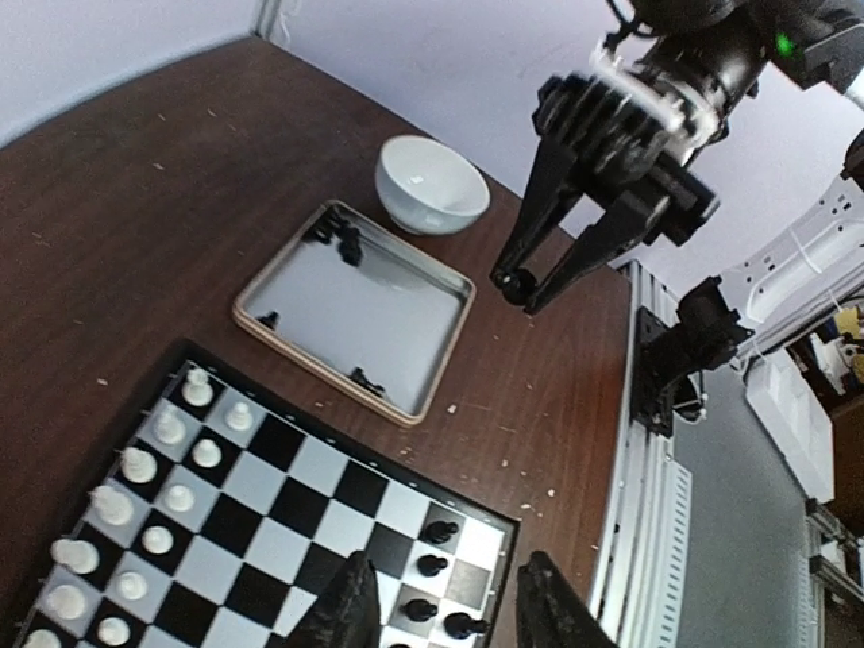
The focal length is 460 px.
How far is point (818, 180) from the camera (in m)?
0.490
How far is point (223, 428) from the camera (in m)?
0.264
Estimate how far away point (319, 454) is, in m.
0.287
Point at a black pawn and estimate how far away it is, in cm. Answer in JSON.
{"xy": [461, 627], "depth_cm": 25.6}
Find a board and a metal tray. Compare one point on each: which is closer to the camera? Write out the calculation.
Board: pixel (299, 496), depth ≈ 26.6 cm
Metal tray: pixel (385, 316), depth ≈ 39.4 cm
Compare the depths: 26.6 < 39.4
Closer: board
